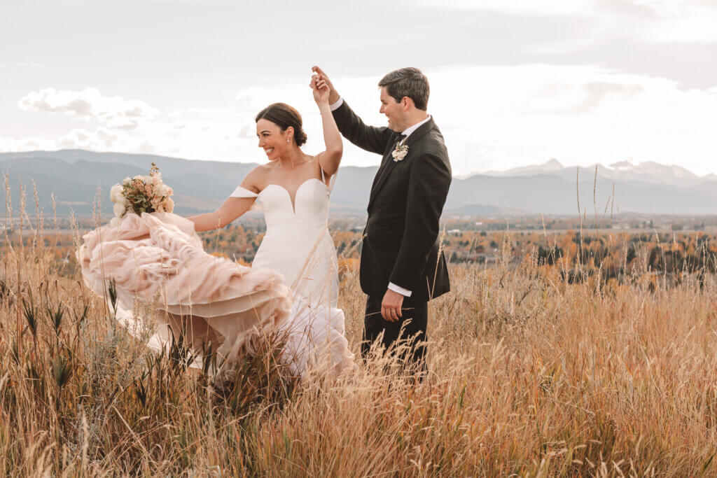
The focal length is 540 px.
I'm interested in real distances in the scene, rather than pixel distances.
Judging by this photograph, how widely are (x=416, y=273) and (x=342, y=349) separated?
669mm

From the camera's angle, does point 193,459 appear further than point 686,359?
No

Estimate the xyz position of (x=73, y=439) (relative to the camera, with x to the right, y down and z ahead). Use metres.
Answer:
(-1.26, 0.89, 2.37)

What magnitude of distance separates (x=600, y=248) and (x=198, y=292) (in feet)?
15.2

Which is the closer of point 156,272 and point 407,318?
point 156,272

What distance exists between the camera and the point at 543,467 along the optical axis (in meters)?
2.19

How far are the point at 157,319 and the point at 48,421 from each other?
0.62 m

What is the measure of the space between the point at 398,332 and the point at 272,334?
1080mm

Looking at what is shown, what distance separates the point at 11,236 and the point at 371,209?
2409mm

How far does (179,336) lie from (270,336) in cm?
46

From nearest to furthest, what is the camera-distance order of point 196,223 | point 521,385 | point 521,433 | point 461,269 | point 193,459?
point 193,459, point 521,433, point 521,385, point 196,223, point 461,269

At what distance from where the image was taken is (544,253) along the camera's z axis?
775 cm

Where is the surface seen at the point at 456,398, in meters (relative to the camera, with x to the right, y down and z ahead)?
(0.46, 0.75, 2.54)

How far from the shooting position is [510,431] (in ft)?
8.38

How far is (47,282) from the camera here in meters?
2.90

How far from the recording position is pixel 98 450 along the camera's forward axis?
232 centimetres

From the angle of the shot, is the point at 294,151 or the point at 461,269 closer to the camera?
the point at 294,151

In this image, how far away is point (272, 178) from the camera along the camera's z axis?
13.9 ft

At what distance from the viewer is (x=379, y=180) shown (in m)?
3.56

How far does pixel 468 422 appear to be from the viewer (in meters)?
2.57

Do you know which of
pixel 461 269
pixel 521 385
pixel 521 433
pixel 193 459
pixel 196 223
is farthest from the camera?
pixel 461 269

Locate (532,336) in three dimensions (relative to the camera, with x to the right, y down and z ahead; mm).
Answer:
(1392, 779, 4293)

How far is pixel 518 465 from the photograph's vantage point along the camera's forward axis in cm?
236
